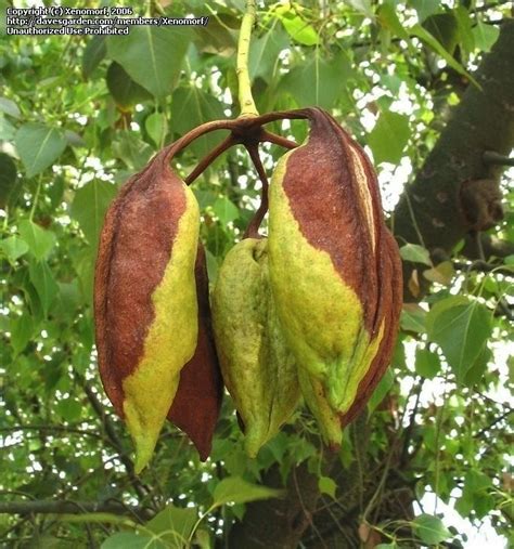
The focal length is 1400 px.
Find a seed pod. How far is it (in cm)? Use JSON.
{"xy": [334, 272], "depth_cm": 34.5}
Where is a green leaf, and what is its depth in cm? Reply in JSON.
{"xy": [459, 331], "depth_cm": 55.7}
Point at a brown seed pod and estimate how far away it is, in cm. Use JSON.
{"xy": [146, 299], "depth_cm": 36.0}
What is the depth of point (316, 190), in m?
0.354
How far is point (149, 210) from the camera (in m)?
0.365
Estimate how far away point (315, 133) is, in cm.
36.6
